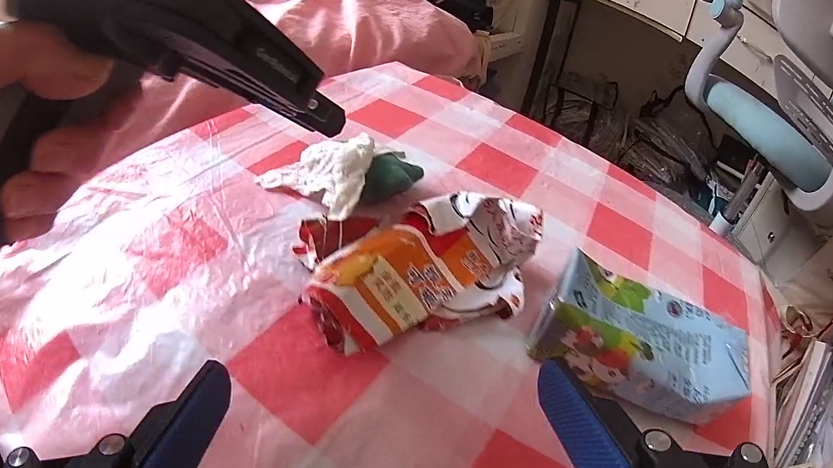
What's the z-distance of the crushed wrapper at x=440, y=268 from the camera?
roughly 195 millimetres
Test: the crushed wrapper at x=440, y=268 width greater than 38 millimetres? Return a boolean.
true
